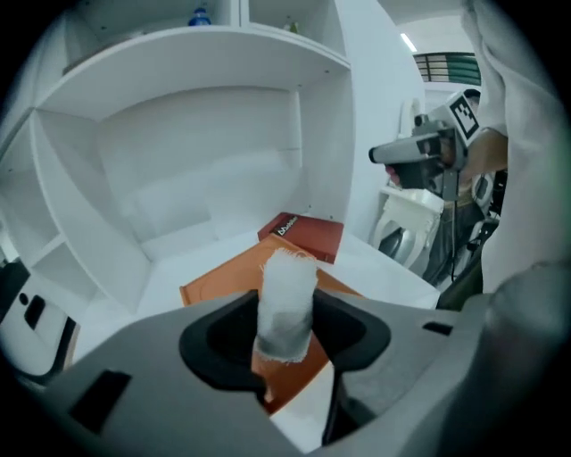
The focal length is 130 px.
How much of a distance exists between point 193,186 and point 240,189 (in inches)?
6.69

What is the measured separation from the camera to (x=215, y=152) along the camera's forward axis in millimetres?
392

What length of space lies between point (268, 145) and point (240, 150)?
111mm

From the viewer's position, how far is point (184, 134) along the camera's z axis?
316mm

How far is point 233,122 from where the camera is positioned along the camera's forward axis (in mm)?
372

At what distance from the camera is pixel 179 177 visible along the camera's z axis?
367mm

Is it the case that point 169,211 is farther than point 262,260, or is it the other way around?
point 169,211

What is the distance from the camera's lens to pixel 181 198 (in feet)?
1.308

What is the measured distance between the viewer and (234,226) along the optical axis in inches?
18.88

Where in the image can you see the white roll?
(286, 299)

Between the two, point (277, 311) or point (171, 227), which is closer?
point (277, 311)

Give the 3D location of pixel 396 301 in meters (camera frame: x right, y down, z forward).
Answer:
(0.259, 0.175, 0.236)

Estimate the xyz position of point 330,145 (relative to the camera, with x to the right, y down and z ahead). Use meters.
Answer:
(0.151, -0.271, 0.396)

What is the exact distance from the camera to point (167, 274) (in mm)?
330

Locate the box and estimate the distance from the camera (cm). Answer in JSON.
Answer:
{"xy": [223, 284], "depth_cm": 23.1}

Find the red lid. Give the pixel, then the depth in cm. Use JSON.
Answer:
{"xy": [302, 234], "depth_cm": 42.1}

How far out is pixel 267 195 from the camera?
0.497 m

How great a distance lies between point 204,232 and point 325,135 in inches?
21.35

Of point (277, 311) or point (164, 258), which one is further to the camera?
point (164, 258)

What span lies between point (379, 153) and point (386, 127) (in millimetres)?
1054
